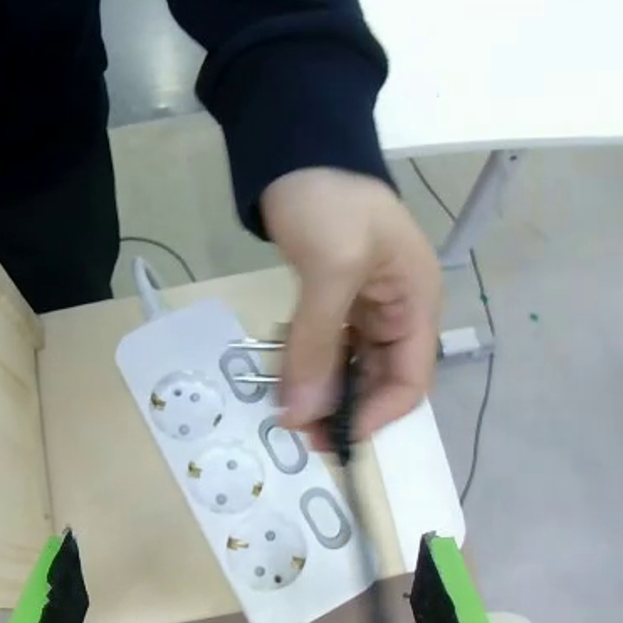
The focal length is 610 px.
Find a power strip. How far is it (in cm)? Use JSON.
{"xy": [272, 513], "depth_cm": 28.9}
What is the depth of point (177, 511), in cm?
33.1
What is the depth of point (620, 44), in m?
0.562
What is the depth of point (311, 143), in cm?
22.6
